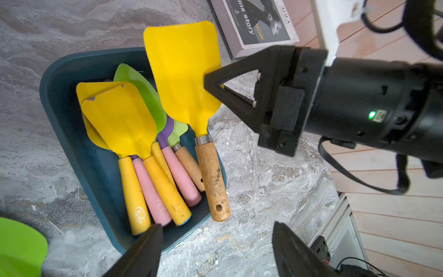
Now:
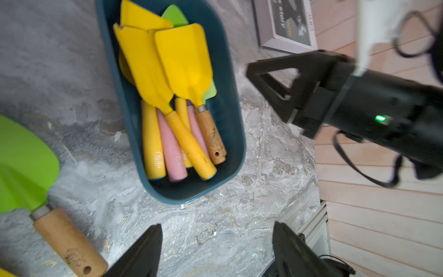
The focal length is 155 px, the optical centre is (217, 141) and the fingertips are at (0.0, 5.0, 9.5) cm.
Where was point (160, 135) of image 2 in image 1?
[140, 186]
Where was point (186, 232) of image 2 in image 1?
[185, 269]
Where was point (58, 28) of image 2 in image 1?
[26, 120]
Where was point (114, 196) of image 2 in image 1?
[104, 254]
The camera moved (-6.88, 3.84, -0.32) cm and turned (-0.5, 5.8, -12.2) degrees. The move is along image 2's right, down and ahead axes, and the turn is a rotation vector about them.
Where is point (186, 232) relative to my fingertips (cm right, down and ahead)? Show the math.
Same point in image 1: (185, 269)
Lens distortion: small
With the camera's turn undone = (185, 269) rotated by (0.5, -5.8, 12.2) degrees = (141, 260)
Shift in x = 141 - 186 = -45 px
Pixels from centre = 141 - 217 = -76 px
Depth = (focal length * move right - pixels from centre * move ahead) / shift = (155 * (-6.88) - (-76) * (-0.32)) / (-45) = (-1066.4 - 24.32) / (-45) = -1090.72 / (-45) = 24.2 cm
Right of the camera: about -4.8 cm
Down from the camera: about 13.3 cm
From the fingertips = (right, down, depth) - fingertips = (-4.8, 13.3, 24.2) - (0.0, 5.0, 9.5) = (-4.8, 8.3, 14.7) cm
Would the fingertips close on that exact spot? no
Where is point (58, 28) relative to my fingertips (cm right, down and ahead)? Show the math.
Same point in image 1: (26, 120)
Lens distortion: small
With the camera's turn undone = (26, 120) rotated by (0.5, -5.8, 12.2) degrees = (-9, 68)
Shift in x = -9 - 58 = -67 px
Pixels from centre = -9 - 217 = -226 px
Depth = (focal length * move right - pixels from centre * move ahead) / shift = (155 * (-6.88) - (-226) * (-0.32)) / (-67) = (-1066.4 - 72.32) / (-67) = -1138.72 / (-67) = 17.0 cm
Right of the camera: about -17.5 cm
Down from the camera: about -11.7 cm
From the fingertips = (right, down, depth) - fingertips = (-17.5, -11.7, 17.0) - (0.0, 5.0, 9.5) = (-17.5, -16.7, 7.5) cm
Would the fingertips close on that exact spot? no
